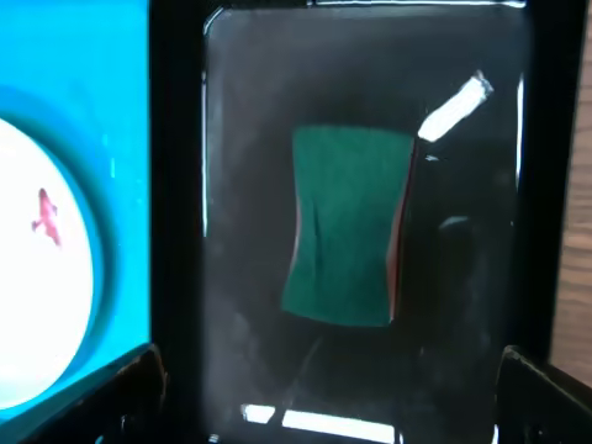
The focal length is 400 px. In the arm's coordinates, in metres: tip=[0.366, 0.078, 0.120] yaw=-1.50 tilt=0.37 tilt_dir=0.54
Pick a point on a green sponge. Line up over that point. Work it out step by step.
Green sponge: pixel (345, 228)
Spot straight below the gripper: (364, 274)
Error right in the picture ≈ -0.009 m
Error up in the picture ≈ 0.022 m
Picture right, in the arm's axes = (cos(yaw), sin(yaw)) = (cos(-1.50), sin(-1.50)) = (0.071, -0.997)
Picture up, in the arm's axes = (-sin(yaw), cos(yaw)) = (0.997, 0.071)
Move = error right × picture right + error up × picture up = -0.009 × (0.071, -0.997) + 0.022 × (0.997, 0.071) = (0.021, 0.011) m
Goal = tip + move = (0.366, 0.078) + (0.021, 0.011) = (0.387, 0.089) m
Distance to move = √(0.021² + 0.011²) = 0.024 m
Lined up to begin with (within 0.02 m)? 0.024 ≥ 0.02, so no
